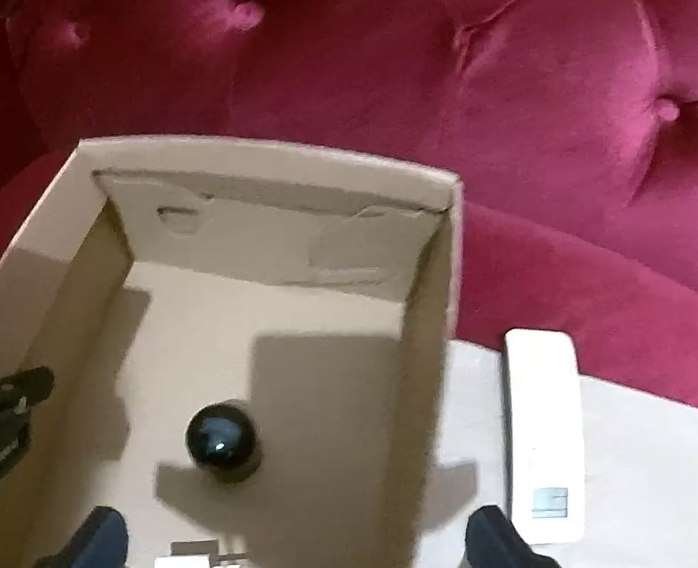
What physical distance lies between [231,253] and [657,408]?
328 mm

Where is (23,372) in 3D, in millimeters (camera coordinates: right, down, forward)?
(-171, 37, 182)

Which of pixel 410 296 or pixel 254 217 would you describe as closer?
pixel 254 217

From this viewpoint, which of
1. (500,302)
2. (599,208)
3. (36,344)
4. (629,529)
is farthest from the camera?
(599,208)

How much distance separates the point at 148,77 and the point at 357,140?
21.3 cm

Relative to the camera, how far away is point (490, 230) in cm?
36.4

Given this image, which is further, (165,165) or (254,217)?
(254,217)

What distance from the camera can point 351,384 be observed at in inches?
10.47

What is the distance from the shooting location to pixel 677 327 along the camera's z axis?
325 mm

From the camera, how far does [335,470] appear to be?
234 mm

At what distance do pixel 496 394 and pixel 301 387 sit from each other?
0.126 metres

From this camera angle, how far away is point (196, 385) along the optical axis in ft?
0.844

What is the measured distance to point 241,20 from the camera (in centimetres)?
33.0

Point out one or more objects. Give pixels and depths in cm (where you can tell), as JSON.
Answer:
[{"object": "cardboard box", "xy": [421, 349]}, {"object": "red velvet armchair", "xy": [521, 71], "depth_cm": 29.8}]

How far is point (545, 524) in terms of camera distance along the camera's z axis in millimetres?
212

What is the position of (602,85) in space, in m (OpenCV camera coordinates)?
(0.202, -0.171, 0.286)

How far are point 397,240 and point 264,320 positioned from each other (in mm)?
103

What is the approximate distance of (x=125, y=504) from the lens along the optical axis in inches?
8.25
